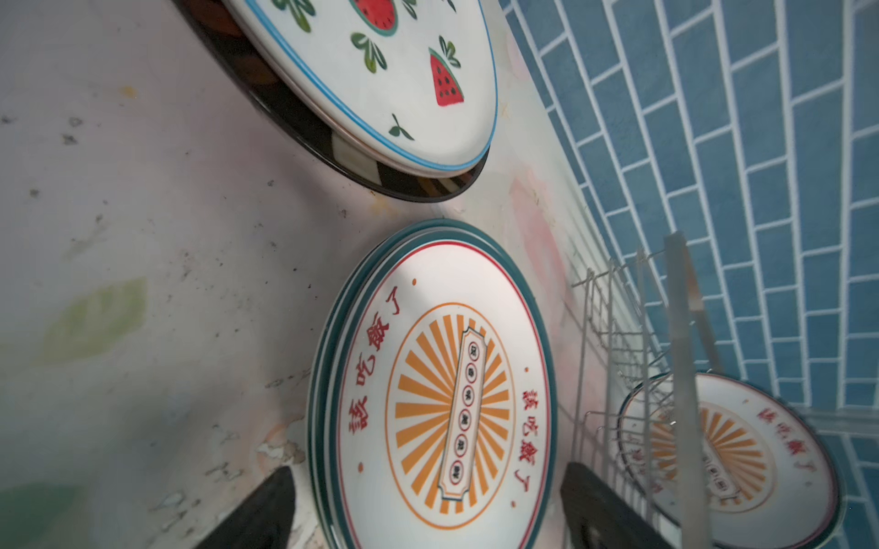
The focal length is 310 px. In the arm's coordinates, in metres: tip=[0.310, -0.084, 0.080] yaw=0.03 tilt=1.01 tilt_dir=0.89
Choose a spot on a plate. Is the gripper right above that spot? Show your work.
Plate: at (389, 65)
Spot straight below the gripper: (355, 458)
Gap right in the picture: about 0.010 m
Gap up in the picture: about 0.182 m
Picture right, in the arm's axes = (cos(yaw), sin(yaw)) = (cos(0.03), sin(0.03)) = (1.000, 0.030)
Picture up, in the arm's axes = (-sin(yaw), cos(yaw)) = (-0.030, 1.000)
Move = gap right * picture right + gap up * picture up = 0.010 * (1.000, 0.030) + 0.182 * (-0.030, 1.000) = (0.005, 0.182) m
New position = tip + move = (0.310, -0.084) + (0.005, 0.182) = (0.315, 0.098) m
Length of the move = sqrt(0.005^2 + 0.182^2) = 0.182 m
Lined up (within 0.02 m)? 0.182 >= 0.02, so no
